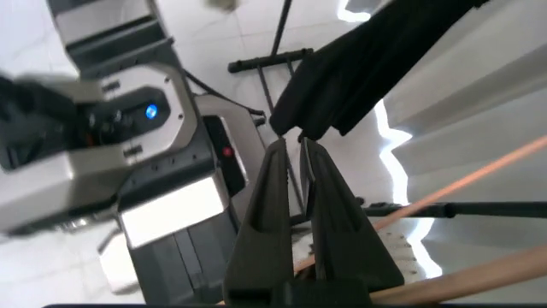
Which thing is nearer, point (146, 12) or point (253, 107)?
point (146, 12)

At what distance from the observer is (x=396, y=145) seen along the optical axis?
1274mm

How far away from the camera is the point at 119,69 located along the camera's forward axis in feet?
1.436

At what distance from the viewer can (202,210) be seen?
38.5 cm

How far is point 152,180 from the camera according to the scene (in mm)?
408

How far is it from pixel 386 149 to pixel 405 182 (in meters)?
0.173

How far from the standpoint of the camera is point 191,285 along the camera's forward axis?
14.45 inches

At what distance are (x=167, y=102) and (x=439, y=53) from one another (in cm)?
106.9

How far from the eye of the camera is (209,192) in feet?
1.274

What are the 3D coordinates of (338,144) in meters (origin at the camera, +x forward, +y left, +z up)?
(1.246, -0.304, 0.050)

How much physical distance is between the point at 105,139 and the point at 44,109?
0.335ft

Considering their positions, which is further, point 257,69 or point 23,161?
point 257,69

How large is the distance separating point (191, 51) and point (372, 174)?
98.0 centimetres

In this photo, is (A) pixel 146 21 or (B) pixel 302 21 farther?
(B) pixel 302 21

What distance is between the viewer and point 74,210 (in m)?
0.375

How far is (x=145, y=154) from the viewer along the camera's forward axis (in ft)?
1.318

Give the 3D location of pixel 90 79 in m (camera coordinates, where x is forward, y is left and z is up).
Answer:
(0.428, 0.283, 0.119)

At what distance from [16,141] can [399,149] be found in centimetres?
130.3

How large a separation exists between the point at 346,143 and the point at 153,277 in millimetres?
1049

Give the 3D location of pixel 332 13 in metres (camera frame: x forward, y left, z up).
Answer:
(1.317, -0.291, 0.680)

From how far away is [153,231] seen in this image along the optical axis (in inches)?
14.99
